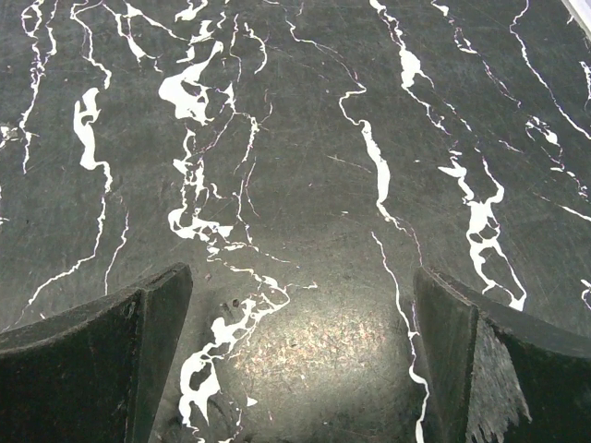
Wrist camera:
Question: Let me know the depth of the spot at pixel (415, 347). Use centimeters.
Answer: 16.3 cm from the camera.

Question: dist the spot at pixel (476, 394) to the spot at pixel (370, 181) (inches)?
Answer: Close to 4.8 in.

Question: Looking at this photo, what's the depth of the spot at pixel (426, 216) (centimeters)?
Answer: 18.6 cm, roughly.

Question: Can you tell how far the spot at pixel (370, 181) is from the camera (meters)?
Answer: Maybe 0.195 m.

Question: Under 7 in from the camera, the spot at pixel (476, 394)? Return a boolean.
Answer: True

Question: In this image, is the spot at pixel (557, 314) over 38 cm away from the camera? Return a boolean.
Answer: False

